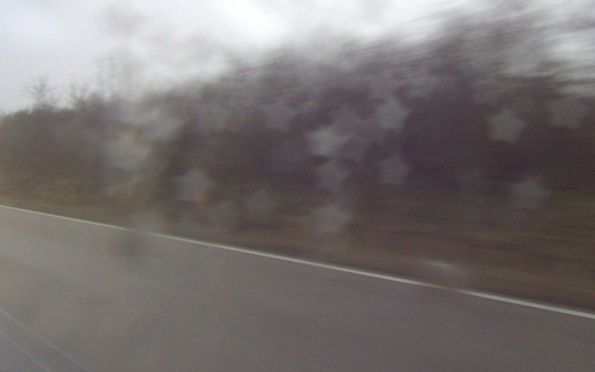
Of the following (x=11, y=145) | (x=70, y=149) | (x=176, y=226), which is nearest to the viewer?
(x=176, y=226)

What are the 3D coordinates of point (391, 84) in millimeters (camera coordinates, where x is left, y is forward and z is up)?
(-2569, 13028, 2677)

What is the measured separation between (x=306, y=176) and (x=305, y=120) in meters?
1.72

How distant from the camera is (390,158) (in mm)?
12909

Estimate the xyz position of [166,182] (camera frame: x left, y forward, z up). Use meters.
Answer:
(4.94, 19.58, 0.16)

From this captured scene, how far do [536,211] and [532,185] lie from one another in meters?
0.75

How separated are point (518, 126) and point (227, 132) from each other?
10562 mm

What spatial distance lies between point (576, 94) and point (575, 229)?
2564 mm

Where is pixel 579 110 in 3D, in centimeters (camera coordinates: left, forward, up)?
(-523, 849, 135)

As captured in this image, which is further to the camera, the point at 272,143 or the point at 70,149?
the point at 70,149

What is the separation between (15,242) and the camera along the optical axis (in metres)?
11.1

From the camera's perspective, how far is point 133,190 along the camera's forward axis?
21.4 meters

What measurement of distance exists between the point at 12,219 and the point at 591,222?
1584 centimetres

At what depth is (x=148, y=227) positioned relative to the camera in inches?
502

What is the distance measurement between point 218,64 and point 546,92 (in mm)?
12631

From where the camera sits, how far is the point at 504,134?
9543 mm

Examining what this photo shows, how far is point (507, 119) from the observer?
976 centimetres

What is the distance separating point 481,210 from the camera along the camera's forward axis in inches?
368

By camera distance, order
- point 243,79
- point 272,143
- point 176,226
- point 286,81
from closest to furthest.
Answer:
point 176,226 < point 272,143 < point 286,81 < point 243,79

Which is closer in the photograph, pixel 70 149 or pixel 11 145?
pixel 70 149

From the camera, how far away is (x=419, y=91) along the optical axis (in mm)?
12194

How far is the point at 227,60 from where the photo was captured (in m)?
18.7

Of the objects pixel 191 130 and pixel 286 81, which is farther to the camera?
pixel 191 130
